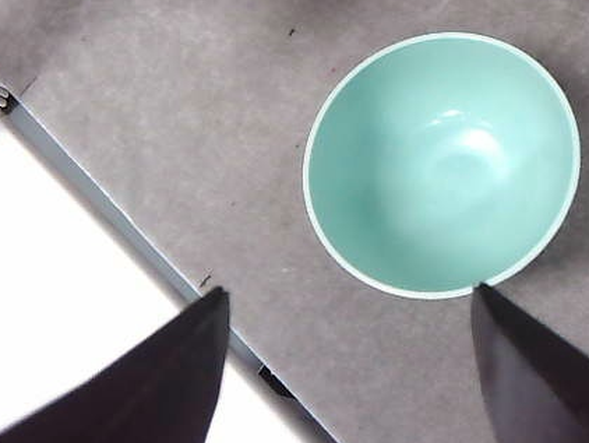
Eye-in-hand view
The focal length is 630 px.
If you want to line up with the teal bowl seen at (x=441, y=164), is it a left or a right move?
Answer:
right
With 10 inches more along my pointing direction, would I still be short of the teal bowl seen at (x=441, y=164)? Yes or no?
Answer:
no
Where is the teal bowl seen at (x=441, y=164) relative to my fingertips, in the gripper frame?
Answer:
1.8 inches right, then 1.8 inches down, then 7.3 inches forward
